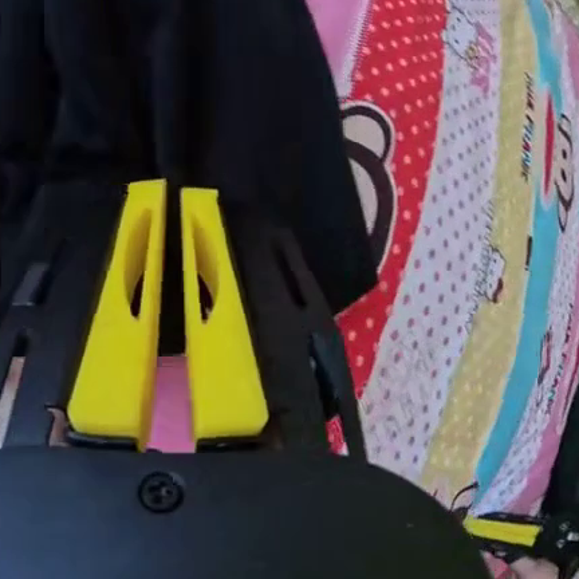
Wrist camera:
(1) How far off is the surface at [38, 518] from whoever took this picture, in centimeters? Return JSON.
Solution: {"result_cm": 4.4}
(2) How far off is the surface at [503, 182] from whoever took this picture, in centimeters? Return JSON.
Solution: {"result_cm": 40.9}
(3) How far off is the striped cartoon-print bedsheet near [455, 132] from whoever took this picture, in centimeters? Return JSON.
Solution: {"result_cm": 35.5}
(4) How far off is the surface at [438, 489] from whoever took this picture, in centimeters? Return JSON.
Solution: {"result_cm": 37.0}
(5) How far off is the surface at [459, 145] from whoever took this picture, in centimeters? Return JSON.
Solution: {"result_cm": 35.9}
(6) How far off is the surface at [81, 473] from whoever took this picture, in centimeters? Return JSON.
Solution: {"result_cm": 5.0}
